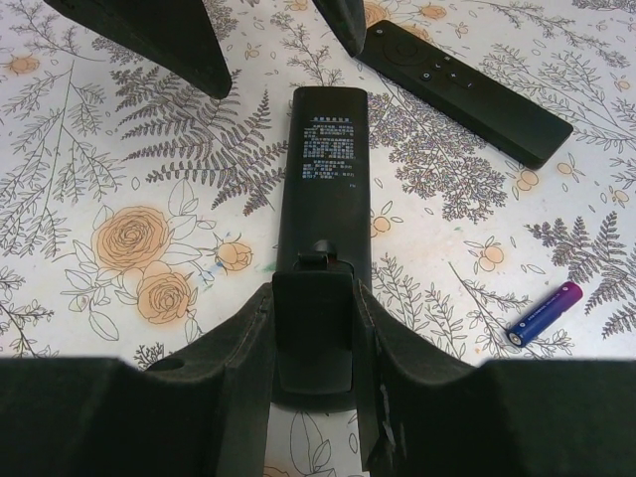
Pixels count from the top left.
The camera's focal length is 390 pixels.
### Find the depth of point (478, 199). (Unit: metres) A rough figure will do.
0.22 metres

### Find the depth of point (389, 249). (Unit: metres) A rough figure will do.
0.21 metres

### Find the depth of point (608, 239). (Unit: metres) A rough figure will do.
0.21 metres

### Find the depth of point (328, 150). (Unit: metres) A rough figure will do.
0.22 metres

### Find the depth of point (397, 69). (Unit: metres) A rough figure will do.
0.25 metres

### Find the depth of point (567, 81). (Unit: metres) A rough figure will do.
0.27 metres

